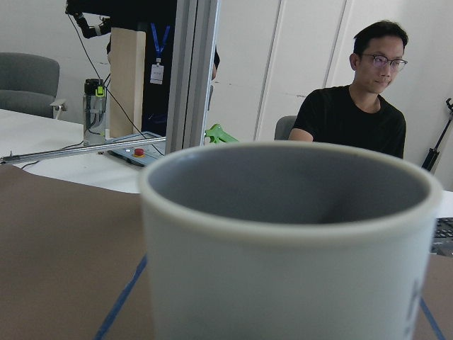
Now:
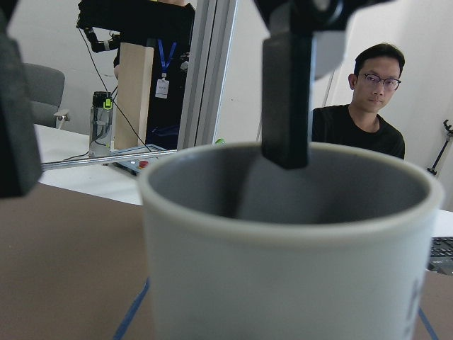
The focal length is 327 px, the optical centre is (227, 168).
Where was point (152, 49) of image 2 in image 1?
[144, 33]
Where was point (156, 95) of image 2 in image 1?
[151, 81]
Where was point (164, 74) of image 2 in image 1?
[158, 59]
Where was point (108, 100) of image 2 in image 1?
[100, 87]
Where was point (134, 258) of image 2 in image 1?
[126, 248]
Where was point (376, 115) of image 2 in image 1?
[377, 96]
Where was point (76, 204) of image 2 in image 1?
[68, 194]
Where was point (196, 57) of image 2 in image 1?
[182, 38]
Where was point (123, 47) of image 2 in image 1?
[114, 32]
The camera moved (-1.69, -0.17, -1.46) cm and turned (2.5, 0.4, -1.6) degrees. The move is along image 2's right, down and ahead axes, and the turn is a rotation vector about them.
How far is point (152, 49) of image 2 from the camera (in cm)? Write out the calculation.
Same point in image 1: (144, 33)
Lens distortion: small
With the camera's turn undone = (144, 33) rotated by (-2.5, -0.4, 1.6) degrees = (147, 47)
Disparity in x = 147 - 152 = -5 px, too small to triangulate
Depth by eye ≈ 119.3 cm
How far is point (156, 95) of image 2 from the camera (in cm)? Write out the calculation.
Same point in image 1: (151, 81)
Lens distortion: small
With the camera's turn undone = (151, 81) rotated by (-2.5, -0.4, 1.6) degrees = (152, 94)
Disparity in x = 152 - 156 = -4 px, too small to triangulate
Depth by eye ≈ 153.9 cm
